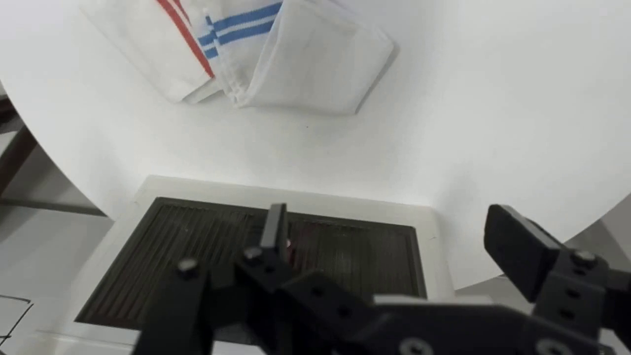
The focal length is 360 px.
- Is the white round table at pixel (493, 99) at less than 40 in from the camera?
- Yes.
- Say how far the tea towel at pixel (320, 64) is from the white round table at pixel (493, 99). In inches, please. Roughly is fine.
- The vector from the tea towel at pixel (320, 64) to the white round table at pixel (493, 99) has a length of 8 in.
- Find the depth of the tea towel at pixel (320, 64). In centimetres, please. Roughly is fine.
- In this image, the depth of the tea towel at pixel (320, 64) is roughly 43 cm.
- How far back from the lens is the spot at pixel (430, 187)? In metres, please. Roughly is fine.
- The depth of the spot at pixel (430, 187) is 0.52 m.
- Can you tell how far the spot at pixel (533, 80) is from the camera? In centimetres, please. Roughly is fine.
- Measured from the camera, the spot at pixel (533, 80) is 41 cm away.
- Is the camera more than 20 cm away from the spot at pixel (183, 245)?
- Yes.
